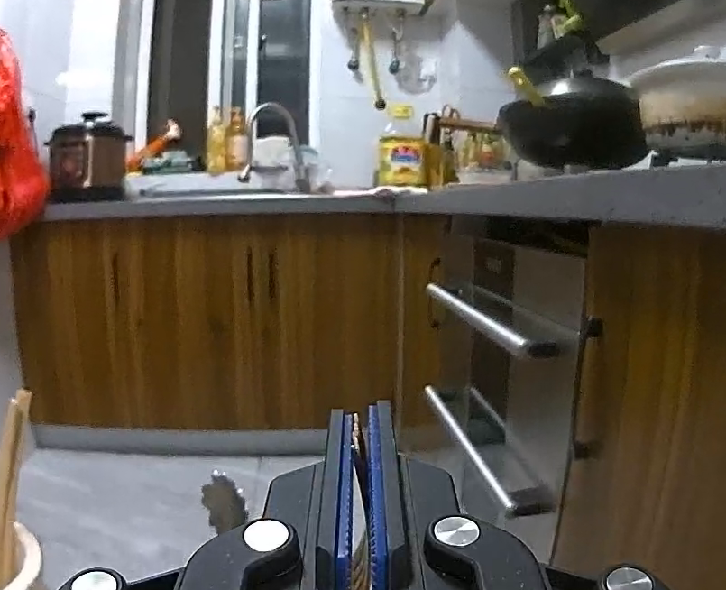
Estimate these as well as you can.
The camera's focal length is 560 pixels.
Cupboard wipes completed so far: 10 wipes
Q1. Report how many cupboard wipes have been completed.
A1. 10 wipes

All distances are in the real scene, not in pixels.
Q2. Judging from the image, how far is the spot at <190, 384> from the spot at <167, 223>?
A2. 472 millimetres

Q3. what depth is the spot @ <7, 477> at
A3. 176 millimetres

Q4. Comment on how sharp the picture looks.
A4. Somewhat soft and grainy

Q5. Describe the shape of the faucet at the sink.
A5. The faucet has a tall, curved neck that arches over like a hook.

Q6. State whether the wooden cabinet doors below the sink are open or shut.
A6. They are shut

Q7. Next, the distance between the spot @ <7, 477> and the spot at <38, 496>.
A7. 1418 millimetres

